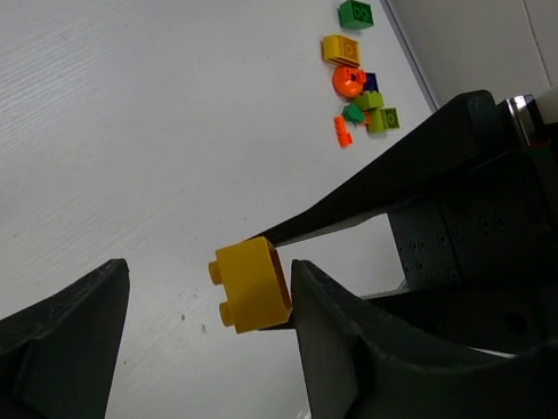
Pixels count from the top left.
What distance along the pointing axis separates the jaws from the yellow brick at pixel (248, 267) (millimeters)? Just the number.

6

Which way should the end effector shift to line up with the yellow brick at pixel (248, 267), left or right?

right

